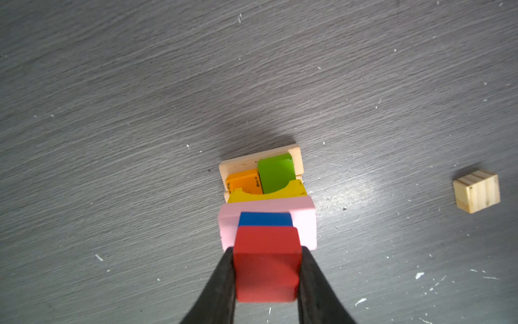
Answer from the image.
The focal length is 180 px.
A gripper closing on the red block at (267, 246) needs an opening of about 28 mm.
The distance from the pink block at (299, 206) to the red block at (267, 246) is 39 mm.
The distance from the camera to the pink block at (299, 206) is 110 mm.
